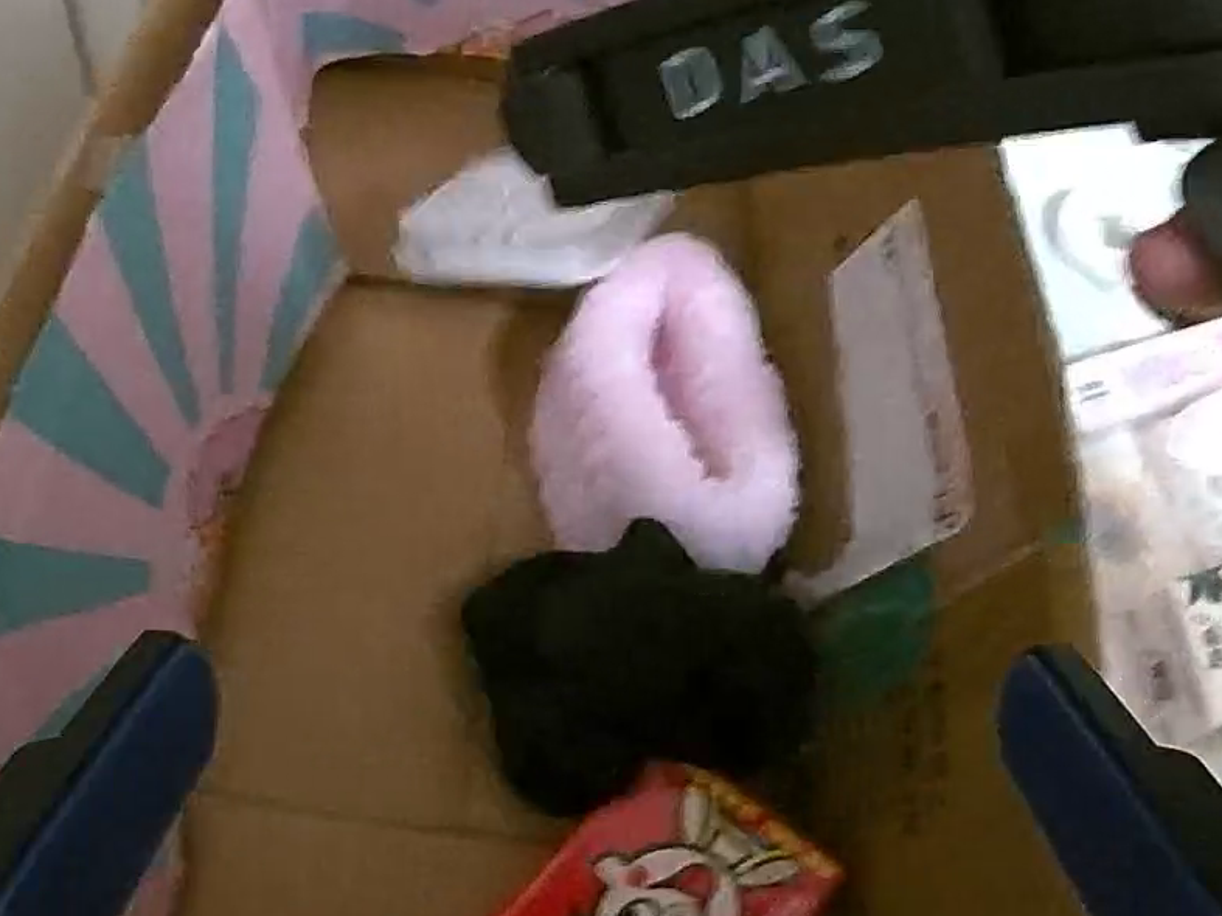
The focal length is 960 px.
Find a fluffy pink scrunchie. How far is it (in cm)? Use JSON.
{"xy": [631, 430], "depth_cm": 20.9}
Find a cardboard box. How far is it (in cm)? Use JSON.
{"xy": [339, 851], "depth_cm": 18.3}
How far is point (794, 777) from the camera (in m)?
0.202
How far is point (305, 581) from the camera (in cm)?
21.1
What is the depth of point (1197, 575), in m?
0.242
